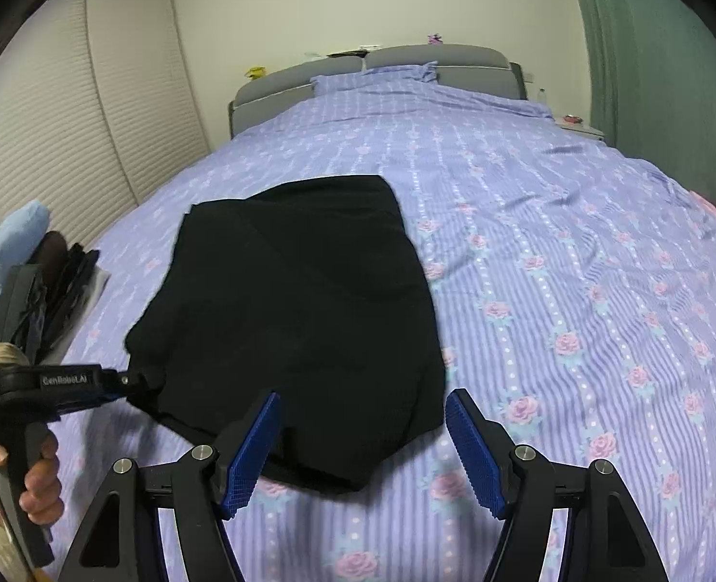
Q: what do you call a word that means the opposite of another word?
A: It's called an antonym.
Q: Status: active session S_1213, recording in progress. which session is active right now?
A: The active session is S_1213.
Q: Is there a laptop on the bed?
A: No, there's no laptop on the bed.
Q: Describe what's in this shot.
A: A folded black cloth item lies on a bed with a floral striped cover, with gripper jaws in front and another hand-held gripper at the left.
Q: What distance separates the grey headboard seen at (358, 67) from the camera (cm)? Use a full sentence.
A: Seen from the camera, the grey headboard seen at (358, 67) lies at a depth of 140.7cm.
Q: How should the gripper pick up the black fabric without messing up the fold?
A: Pinch the layers together at an edge and lift slowly so they don't slip apart.
